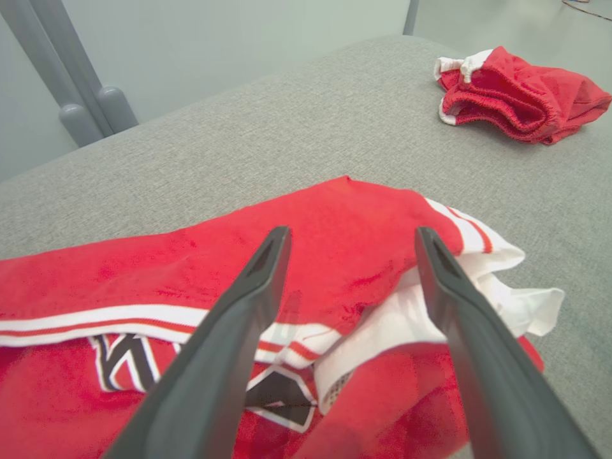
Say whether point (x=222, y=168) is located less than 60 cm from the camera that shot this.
yes

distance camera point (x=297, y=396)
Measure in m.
about 0.138 m

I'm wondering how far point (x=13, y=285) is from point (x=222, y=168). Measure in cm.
about 13.4 cm

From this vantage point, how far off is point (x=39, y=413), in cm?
about 14.4 cm

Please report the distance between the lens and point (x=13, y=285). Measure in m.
about 0.170 m

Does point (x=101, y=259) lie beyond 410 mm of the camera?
no

